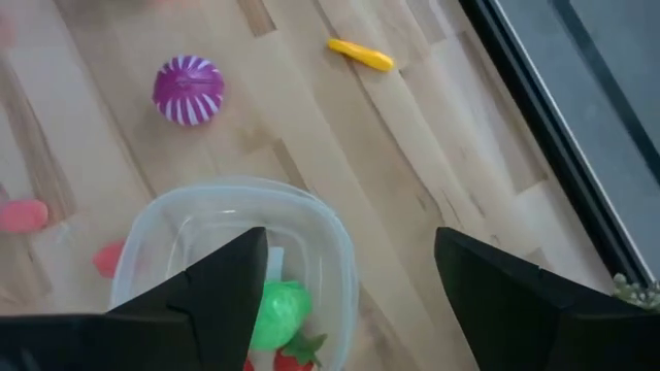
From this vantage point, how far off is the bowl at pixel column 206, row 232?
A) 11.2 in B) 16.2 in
A)
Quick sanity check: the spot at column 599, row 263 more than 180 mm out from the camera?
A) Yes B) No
A)
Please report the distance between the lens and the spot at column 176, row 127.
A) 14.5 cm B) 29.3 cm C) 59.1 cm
B)
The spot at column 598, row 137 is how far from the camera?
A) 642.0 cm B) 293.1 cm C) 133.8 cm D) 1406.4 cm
C)
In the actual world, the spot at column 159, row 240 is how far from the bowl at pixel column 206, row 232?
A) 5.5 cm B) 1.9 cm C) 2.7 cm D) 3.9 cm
D)
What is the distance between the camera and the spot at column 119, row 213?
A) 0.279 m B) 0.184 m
A)
